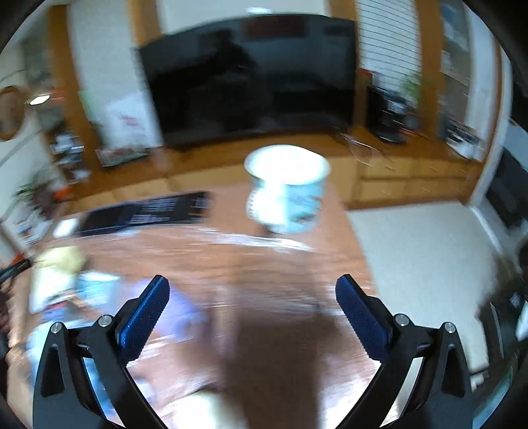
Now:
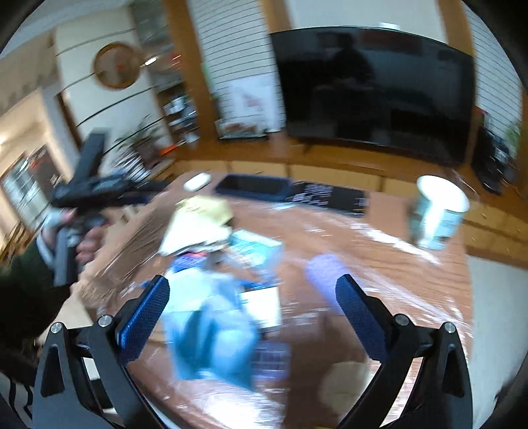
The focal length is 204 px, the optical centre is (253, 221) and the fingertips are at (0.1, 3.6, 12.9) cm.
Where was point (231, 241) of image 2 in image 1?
[80, 286]
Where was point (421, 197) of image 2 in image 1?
[256, 179]
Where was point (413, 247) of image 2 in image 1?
[268, 238]
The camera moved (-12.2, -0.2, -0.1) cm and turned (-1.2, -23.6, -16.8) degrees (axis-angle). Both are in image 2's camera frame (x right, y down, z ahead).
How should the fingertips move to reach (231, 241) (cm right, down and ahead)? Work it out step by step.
Same point in image 1: (80, 286)
Lens distortion: too large to triangulate
Depth ≈ 30.8 cm
Right of the camera = (x − centre x) × depth ÷ focal length = (231 − 253) × 30.8 ÷ 204 = -3.3 cm
Down from the camera = (y − centre y) × depth ÷ focal length = (241 − 221) × 30.8 ÷ 204 = 3.0 cm
Offset = (right, down, depth) − fingertips = (-3.3, 3.0, 30.8) − (0.1, 3.6, 12.9) = (-3.4, -0.6, 17.9) cm
Between the fingers? no
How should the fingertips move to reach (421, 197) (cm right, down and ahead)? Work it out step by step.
Same point in image 1: (256, 179)
Lens distortion: too large to triangulate
Depth ≈ 19.3 cm
Right of the camera ≈ 21.5 cm
Down from the camera ≈ -3.1 cm
Offset = (right, down, depth) − fingertips = (21.5, -3.1, 19.3) − (0.1, 3.6, 12.9) = (21.4, -6.7, 6.4) cm
Between the fingers? no
